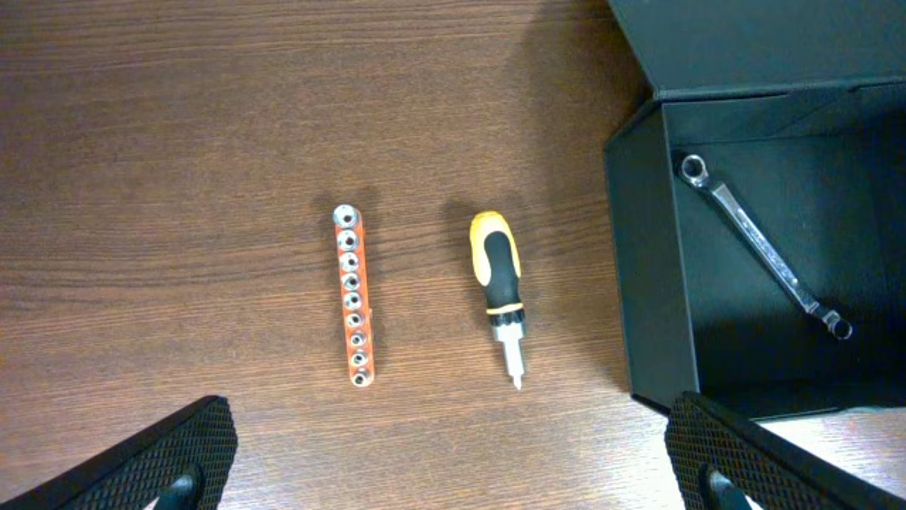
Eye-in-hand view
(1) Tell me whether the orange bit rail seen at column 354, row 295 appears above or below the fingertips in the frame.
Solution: above
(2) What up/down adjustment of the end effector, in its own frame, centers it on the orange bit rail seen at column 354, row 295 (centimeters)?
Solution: down: 8.4
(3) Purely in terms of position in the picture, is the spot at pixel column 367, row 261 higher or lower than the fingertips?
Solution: higher
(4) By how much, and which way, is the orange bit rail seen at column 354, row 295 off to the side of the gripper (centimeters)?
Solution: left: 6.5
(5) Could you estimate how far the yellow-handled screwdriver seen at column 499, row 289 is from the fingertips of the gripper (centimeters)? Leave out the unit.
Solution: 20.4
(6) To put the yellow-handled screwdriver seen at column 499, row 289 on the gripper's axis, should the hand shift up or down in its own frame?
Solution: down
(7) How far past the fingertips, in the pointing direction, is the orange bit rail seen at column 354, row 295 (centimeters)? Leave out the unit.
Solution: 19.0
